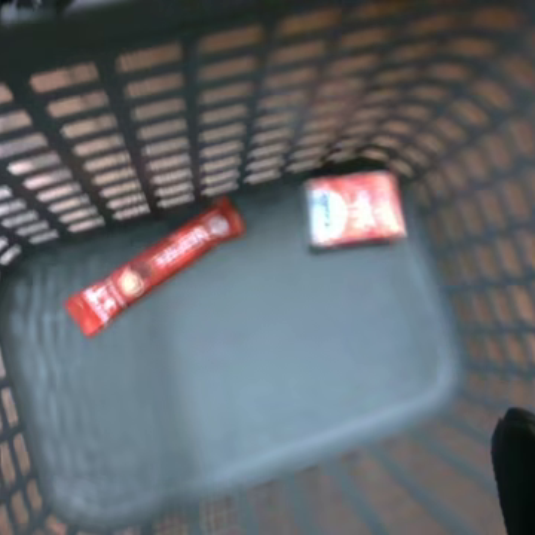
fingers to the colourful snack packet at pixel 113,294 how far
Give it in m. Number only. 0.31
